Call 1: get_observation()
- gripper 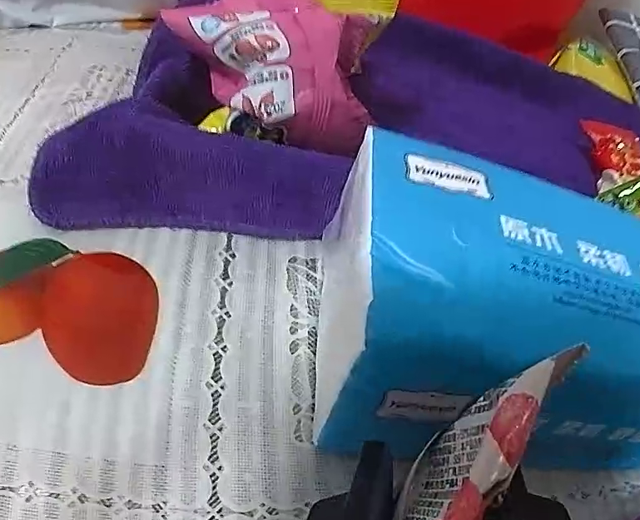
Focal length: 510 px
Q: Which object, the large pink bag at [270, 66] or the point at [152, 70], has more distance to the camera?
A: The point at [152, 70] is farther.
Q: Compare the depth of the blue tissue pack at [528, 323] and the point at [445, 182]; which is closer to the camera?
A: The blue tissue pack at [528, 323] is closer.
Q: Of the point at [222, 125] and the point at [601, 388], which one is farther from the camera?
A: The point at [222, 125] is the more distant one.
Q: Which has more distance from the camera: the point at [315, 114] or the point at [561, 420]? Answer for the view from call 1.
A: I'd go with the point at [315, 114].
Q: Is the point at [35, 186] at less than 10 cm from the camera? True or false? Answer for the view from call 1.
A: false
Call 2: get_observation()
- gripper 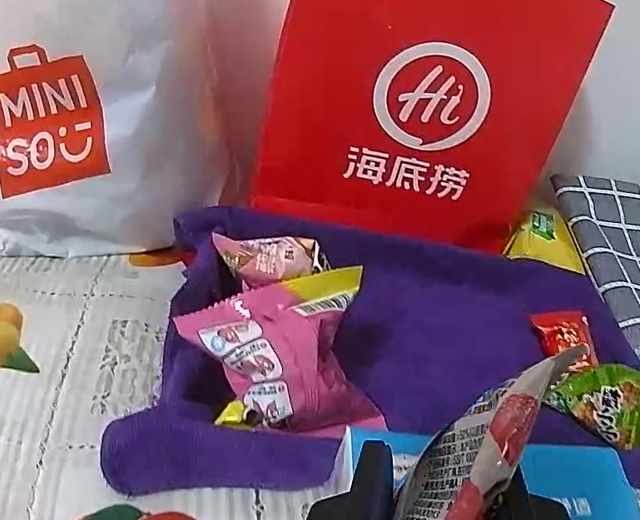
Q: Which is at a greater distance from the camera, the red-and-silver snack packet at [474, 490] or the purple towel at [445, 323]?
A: The farther one is the purple towel.
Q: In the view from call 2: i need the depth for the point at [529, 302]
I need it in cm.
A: I'd estimate 41.7 cm.
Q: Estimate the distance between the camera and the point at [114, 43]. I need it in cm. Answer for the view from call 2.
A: Estimated at 27.3 cm.
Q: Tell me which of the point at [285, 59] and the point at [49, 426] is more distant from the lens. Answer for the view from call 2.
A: The point at [285, 59] is further.
